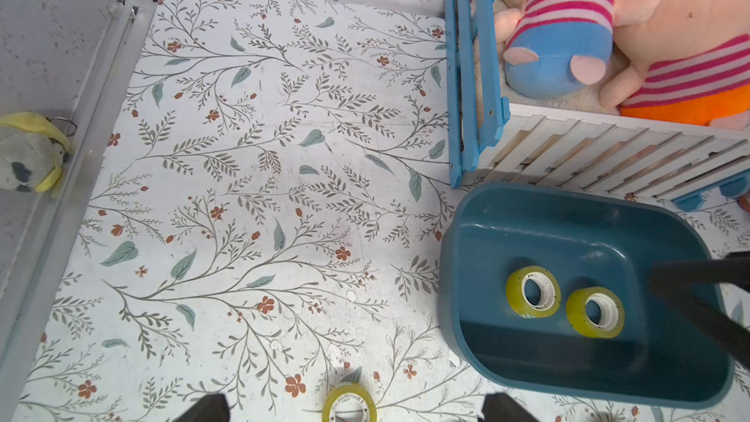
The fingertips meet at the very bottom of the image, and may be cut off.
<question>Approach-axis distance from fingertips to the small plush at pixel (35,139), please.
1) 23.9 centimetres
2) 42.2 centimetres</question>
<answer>1</answer>
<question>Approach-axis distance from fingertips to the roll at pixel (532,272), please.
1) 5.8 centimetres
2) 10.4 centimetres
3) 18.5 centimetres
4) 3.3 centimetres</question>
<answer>3</answer>
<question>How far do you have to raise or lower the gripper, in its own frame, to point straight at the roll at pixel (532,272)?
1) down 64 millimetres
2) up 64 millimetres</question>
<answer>1</answer>
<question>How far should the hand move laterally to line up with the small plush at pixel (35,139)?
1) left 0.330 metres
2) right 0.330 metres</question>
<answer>1</answer>
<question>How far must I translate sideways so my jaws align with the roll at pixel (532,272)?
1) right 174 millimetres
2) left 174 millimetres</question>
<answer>1</answer>
